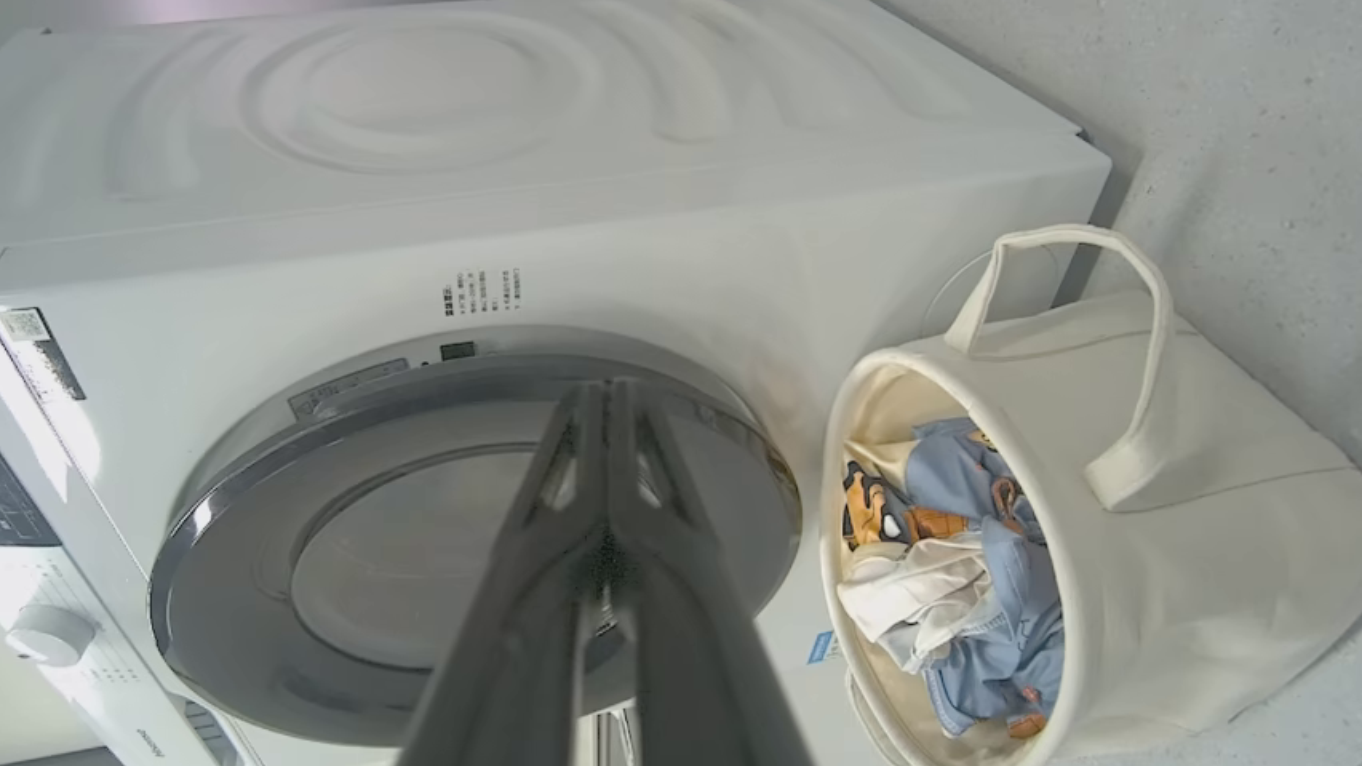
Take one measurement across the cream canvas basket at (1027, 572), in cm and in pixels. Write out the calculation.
True size ≈ 33.8 cm
Endpoints: (870, 731), (1234, 365)
Size in the image = √((1234 - 870)² + (731 - 365)²) = 516 px
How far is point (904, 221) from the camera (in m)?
0.521
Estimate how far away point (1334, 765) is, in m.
0.443
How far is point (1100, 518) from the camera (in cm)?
37.0
